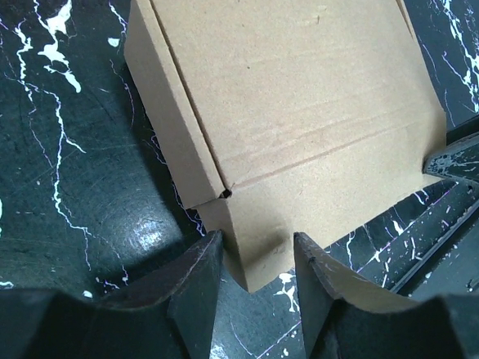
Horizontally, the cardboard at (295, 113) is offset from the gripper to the right.
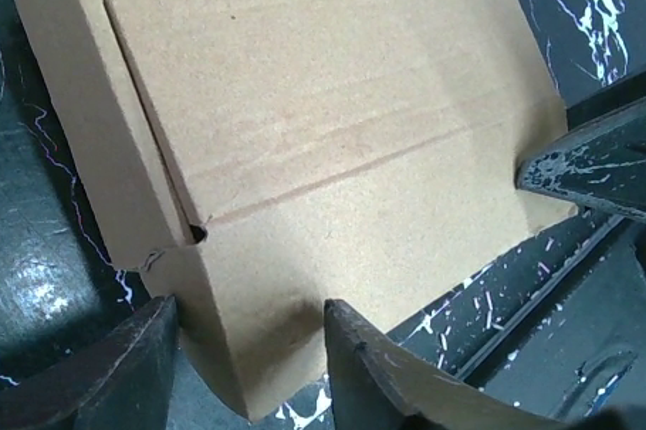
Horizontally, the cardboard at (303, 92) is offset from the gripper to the right.
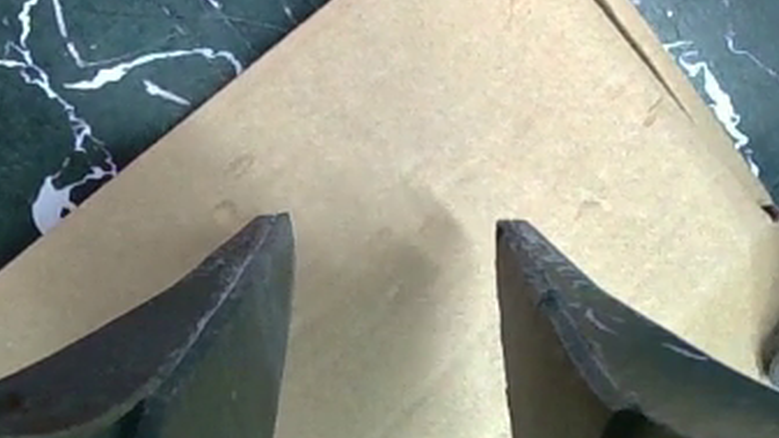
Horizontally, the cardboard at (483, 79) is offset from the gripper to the right.
